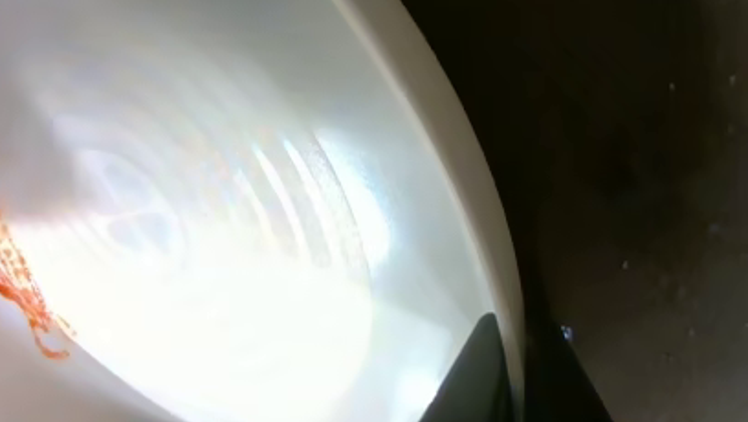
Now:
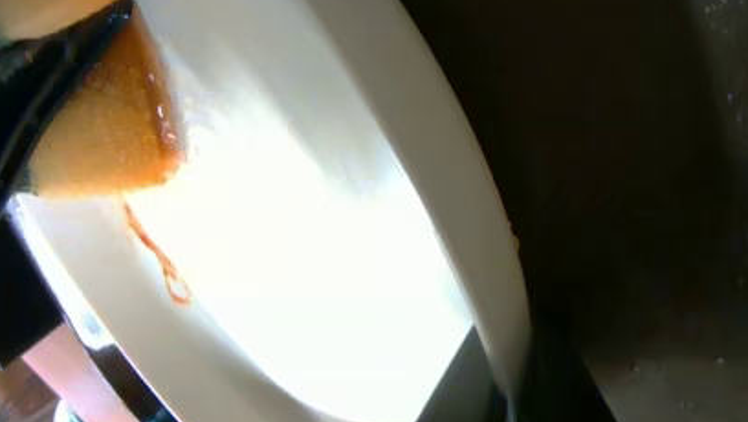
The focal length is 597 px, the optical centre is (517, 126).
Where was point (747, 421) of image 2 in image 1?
[744, 288]
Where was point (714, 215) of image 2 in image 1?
[699, 65]
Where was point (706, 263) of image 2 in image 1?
[694, 121]
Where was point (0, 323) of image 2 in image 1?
out of view
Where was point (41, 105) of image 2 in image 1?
out of view
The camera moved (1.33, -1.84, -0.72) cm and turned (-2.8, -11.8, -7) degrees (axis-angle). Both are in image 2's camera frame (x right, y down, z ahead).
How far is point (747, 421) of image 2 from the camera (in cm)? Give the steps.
Same point in image 1: (744, 288)
Lens distortion: small
Corrected for the turn = (744, 288) rotated by (2.8, 11.8, 7) degrees = (871, 309)
Parallax in x = 871 - 747 = 124 px
Pixels from centre = 871 - 517 = 354 px
Depth = (focal length * move right - pixels from centre * move ahead) / parallax = (597 * 1.33 - 354 * (-0.72)) / 124 = (794.01 - (-254.88)) / 124 = 1048.89 / 124 = 8.5 cm
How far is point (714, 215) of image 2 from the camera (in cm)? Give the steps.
Same point in image 1: (699, 65)
Lens distortion: small
Corrected for the turn = (699, 65) rotated by (2.8, 11.8, 7) degrees = (855, 61)
Parallax in y = 61 - 215 = -154 px
Pixels from centre = 61 - 126 = -65 px
Depth = (focal length * move down - pixels from centre * move ahead) / parallax = (597 * (-1.84) - (-65) * (-0.72)) / (-154) = (-1098.48 - 46.8) / (-154) = -1145.28 / (-154) = 7.4 cm
